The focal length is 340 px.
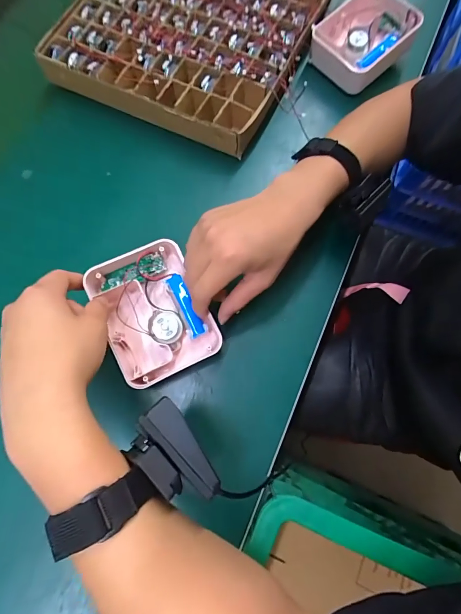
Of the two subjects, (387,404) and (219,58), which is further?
(387,404)

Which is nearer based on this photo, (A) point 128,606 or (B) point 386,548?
(A) point 128,606

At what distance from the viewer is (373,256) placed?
0.602 metres

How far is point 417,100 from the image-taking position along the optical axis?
1.142 feet

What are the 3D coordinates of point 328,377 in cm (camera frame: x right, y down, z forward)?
(15.6, 11.2, 52.9)

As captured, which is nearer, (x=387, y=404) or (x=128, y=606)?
(x=128, y=606)

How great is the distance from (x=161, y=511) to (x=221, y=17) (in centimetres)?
57.6

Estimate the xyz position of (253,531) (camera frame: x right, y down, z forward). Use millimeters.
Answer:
(18, 169, 257)

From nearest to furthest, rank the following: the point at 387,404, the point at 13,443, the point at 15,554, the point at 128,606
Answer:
the point at 128,606, the point at 13,443, the point at 15,554, the point at 387,404

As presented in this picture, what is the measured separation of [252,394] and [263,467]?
71 millimetres

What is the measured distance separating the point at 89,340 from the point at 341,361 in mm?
411

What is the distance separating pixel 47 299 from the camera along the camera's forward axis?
10.18 inches

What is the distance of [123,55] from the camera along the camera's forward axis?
0.423 meters

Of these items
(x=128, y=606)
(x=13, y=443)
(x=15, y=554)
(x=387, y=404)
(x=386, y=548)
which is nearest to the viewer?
(x=128, y=606)

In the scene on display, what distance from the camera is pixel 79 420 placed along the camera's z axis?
0.214 metres

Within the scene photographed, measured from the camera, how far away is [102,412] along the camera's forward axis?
0.326 m

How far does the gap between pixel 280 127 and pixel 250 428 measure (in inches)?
15.03

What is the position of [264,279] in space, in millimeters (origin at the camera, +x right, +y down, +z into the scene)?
(33, -25, 313)

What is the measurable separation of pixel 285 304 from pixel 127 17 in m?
0.436

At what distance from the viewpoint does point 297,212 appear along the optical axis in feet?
0.976

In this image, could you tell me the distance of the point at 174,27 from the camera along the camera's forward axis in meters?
0.440

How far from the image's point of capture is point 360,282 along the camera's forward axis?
1.928 feet

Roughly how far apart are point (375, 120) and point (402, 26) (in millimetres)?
229
